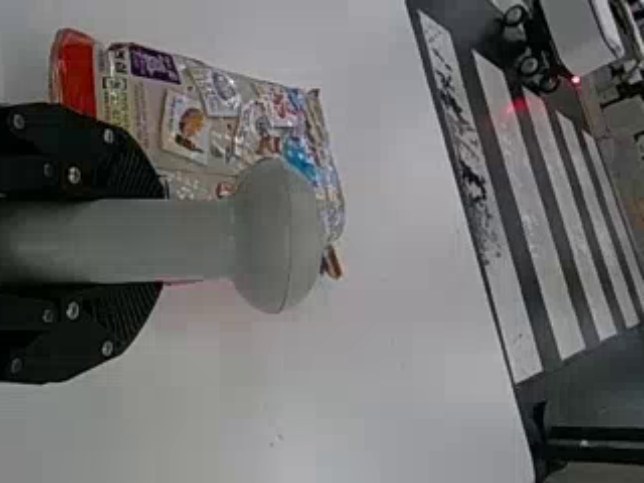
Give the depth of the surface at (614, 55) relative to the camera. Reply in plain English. Depth: 3807 mm.
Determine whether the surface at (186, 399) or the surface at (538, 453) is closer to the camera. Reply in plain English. The surface at (186, 399).
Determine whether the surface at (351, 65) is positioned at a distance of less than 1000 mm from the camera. yes
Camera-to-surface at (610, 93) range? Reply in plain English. Maybe 6069 mm.
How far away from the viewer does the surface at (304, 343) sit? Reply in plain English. Approximately 346 mm.
